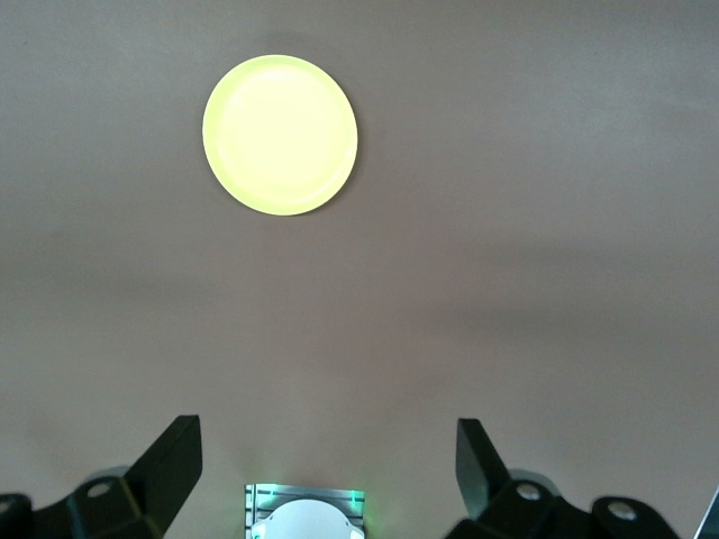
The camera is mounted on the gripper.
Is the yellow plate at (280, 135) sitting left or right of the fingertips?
Left.
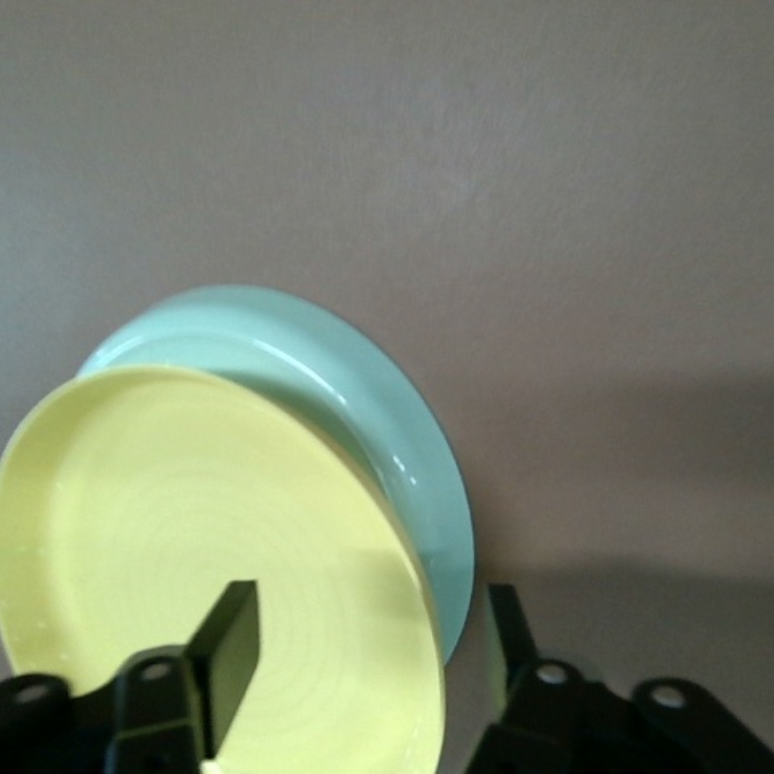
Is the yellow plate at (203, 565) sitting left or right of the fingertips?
Left.
